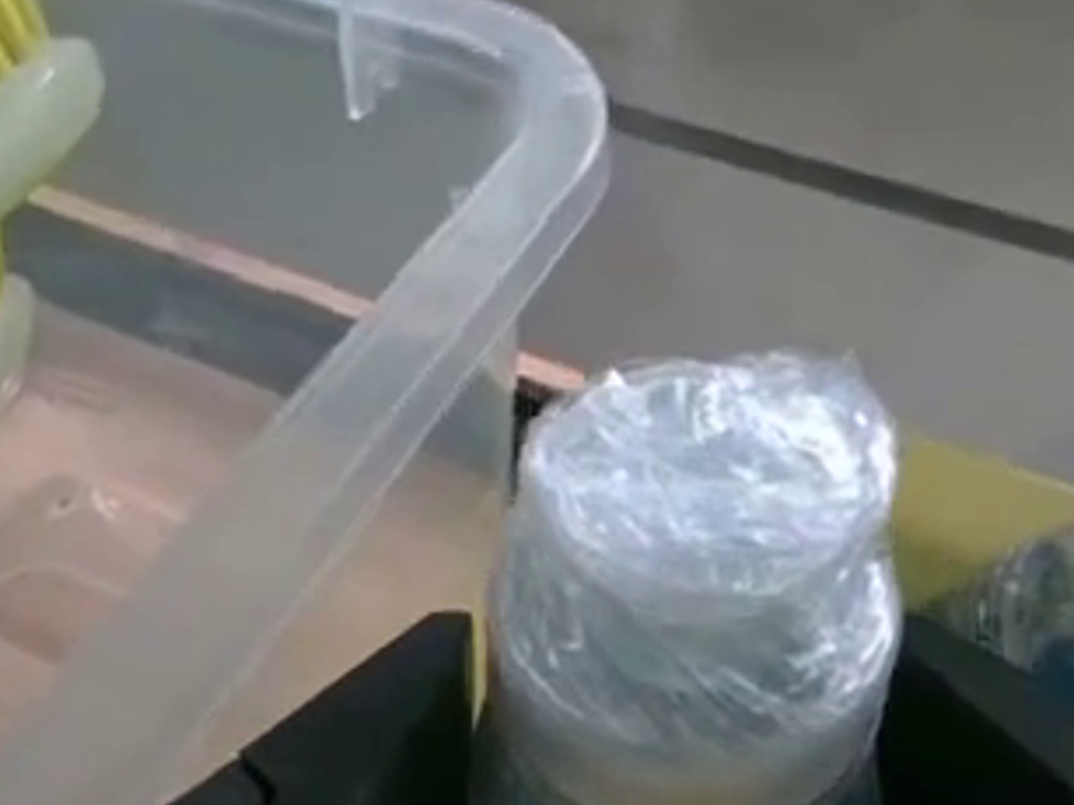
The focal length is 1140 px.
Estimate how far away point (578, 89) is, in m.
0.150
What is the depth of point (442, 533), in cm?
28.9
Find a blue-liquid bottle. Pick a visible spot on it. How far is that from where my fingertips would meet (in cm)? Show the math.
Where the fingertips would meet: pixel (688, 651), depth ~ 10.9 cm
Blue-liquid bottle: pixel (697, 530), depth ~ 8.6 cm
Ahead = object depth - fingertip depth = 8.6 - 10.9 = -2.3 cm
Right of the fingertips ~ -0.2 cm
Down from the fingertips ~ -1.3 cm
Straight-line distance = sqrt(ahead**2 + right**2 + down**2) = sqrt((-2.3)**2 + (-0.2)**2 + (-1.3)**2) = 2.6 cm
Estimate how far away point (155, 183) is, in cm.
23.0
